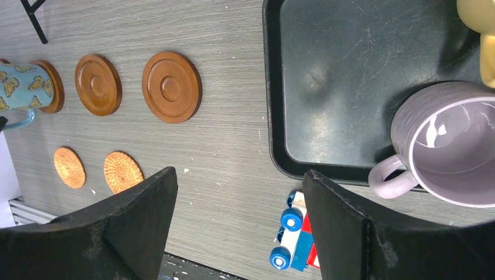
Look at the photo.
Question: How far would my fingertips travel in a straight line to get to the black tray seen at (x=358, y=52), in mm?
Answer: 222

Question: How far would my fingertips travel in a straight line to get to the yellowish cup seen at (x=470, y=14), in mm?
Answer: 224

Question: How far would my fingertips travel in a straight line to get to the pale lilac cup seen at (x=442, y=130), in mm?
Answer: 248

